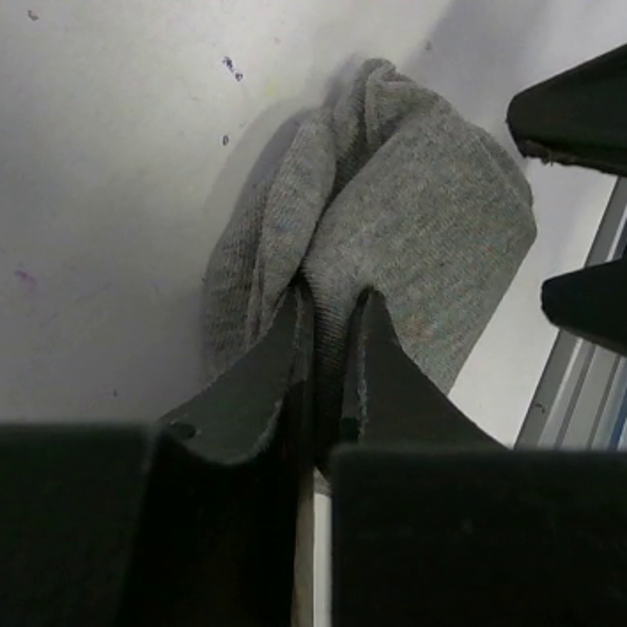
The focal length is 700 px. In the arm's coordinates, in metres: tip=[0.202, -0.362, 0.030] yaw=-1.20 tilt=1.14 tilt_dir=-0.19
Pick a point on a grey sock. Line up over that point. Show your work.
Grey sock: pixel (399, 208)
Going straight down, the gripper lands at: (268, 293)
Offset right in the picture ≈ 0.006 m
Offset up in the picture ≈ 0.021 m
Picture right, in the arm's axes = (cos(yaw), sin(yaw)) = (cos(-1.20), sin(-1.20)) = (0.362, -0.932)
Picture up, in the arm's axes = (-sin(yaw), cos(yaw)) = (0.932, 0.362)
Move = offset right * picture right + offset up * picture up = 0.006 * (0.362, -0.932) + 0.021 * (0.932, 0.362) = (0.022, 0.002) m
Goal = tip + move = (0.202, -0.362) + (0.022, 0.002) = (0.224, -0.360) m
Distance to move = sqrt(0.022^2 + 0.002^2) = 0.022 m
Lined up before moving (within 0.02 m)? 0.022 >= 0.02, so no
